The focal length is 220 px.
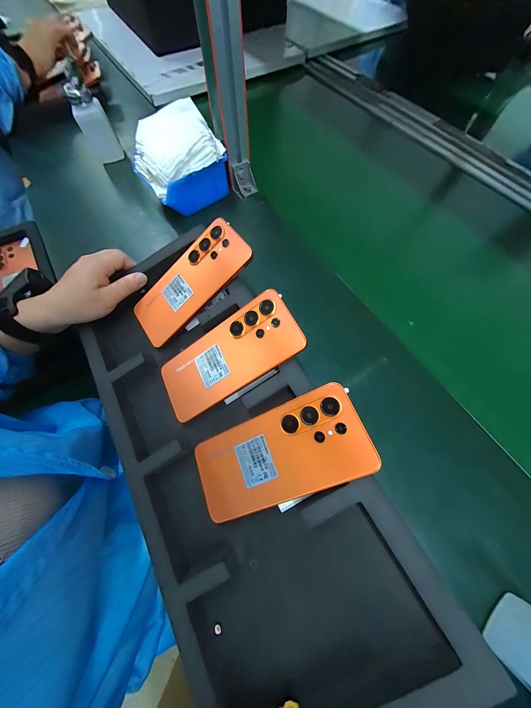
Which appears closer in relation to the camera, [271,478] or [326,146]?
[271,478]

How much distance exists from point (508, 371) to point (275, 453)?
71.8cm

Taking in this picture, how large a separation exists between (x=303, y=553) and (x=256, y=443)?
106 millimetres

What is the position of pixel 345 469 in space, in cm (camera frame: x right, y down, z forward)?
(6.6, 9.4, 18.4)

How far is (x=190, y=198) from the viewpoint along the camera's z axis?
1.274 ft

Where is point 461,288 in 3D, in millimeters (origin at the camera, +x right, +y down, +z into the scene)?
(522, -175, 597)

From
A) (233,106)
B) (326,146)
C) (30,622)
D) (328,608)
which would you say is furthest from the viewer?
(326,146)

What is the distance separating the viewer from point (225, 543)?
0.218 metres

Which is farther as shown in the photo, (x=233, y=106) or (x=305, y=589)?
(x=233, y=106)

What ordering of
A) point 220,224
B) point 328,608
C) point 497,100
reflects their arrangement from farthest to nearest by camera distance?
point 497,100, point 220,224, point 328,608

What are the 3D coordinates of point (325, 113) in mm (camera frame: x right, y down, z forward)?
(218, -882, 825)

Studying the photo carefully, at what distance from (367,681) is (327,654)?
0.030 metres

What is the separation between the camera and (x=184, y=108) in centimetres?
34.8

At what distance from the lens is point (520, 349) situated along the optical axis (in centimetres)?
56.7

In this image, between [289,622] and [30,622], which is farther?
[289,622]

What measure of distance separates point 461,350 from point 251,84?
38.38 inches

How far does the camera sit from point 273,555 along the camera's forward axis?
0.212 m

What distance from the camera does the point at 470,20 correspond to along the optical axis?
0.612 m

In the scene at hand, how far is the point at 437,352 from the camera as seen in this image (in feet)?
2.043

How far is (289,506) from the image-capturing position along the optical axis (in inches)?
8.48

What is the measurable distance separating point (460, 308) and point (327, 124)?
855 millimetres

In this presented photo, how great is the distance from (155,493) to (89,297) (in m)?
0.238

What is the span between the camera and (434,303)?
614 millimetres
